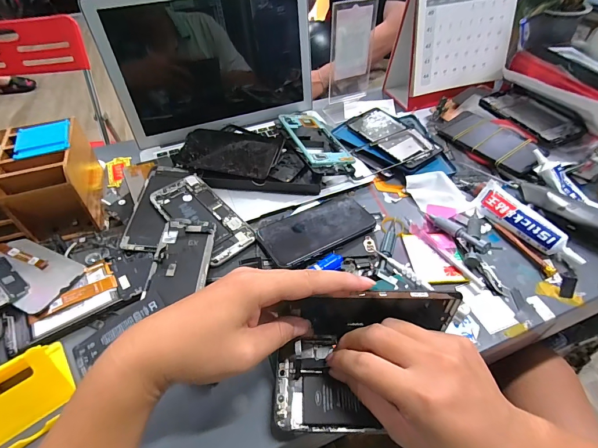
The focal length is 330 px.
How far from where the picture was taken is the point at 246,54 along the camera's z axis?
2.24m

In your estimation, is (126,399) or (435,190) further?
(435,190)

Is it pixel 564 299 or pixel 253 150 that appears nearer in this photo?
pixel 564 299

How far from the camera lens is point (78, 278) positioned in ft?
1.25

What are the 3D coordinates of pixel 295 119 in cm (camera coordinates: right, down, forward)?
(-0.7, -18.5, 58.8)

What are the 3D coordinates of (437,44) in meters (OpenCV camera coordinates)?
(0.249, -0.323, 0.601)

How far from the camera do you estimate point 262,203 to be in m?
0.47

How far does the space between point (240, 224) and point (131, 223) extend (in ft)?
0.46

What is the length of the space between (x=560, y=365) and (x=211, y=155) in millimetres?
659

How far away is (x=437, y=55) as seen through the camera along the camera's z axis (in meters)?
0.61

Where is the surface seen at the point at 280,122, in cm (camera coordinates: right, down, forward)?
(-3.1, -17.5, 57.1)

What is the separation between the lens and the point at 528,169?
19.66 inches

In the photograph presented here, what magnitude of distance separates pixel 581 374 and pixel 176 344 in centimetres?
123.3

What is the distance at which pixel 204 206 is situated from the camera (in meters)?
0.46

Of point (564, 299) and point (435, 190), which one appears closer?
point (564, 299)

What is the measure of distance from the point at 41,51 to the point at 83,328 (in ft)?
3.27

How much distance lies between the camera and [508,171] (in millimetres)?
498

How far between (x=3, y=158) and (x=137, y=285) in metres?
0.23

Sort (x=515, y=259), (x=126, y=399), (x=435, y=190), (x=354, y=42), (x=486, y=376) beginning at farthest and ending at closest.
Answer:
1. (x=354, y=42)
2. (x=435, y=190)
3. (x=515, y=259)
4. (x=486, y=376)
5. (x=126, y=399)

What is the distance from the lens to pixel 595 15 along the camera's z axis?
112.7 cm

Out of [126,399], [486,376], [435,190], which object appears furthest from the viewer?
[435,190]

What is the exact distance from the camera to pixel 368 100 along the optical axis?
2.311ft

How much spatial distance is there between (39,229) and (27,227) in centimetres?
2.4
